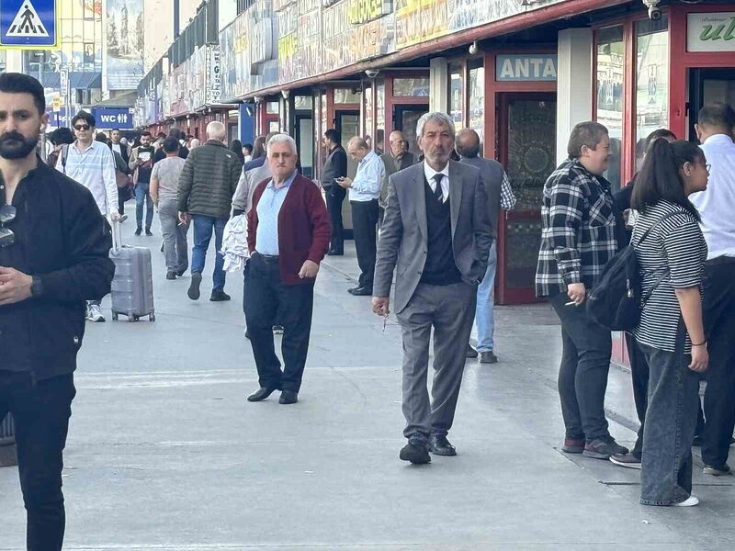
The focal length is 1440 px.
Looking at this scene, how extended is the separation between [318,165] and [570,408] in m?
18.1

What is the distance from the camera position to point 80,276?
4.61 metres

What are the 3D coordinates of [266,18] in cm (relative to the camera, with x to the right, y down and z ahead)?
(-205, -523, 2933)

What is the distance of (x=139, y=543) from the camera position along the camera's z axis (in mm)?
5898

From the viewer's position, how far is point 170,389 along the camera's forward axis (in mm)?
9727

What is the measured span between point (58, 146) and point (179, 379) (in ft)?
26.6

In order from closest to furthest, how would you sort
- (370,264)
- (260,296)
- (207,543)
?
1. (207,543)
2. (260,296)
3. (370,264)

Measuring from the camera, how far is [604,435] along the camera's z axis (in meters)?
7.55

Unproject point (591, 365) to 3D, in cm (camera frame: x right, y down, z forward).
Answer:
(117, 47, 755)

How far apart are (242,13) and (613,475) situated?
28.6m

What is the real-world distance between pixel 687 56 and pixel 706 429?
328cm

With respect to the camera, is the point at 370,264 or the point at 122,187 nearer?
the point at 370,264

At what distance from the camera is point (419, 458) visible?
24.1 feet

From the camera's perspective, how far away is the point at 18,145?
456cm

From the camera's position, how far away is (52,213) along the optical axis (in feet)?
15.3

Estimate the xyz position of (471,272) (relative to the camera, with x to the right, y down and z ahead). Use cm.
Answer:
(54, -2, 753)

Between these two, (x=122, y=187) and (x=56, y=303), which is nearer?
(x=56, y=303)

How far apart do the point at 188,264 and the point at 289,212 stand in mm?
9938

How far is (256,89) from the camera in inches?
1210

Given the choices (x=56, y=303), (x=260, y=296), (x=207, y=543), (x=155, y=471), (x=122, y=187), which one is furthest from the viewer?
(x=122, y=187)

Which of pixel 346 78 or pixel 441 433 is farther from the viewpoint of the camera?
pixel 346 78

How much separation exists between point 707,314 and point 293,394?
2.91m

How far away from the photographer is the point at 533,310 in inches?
560
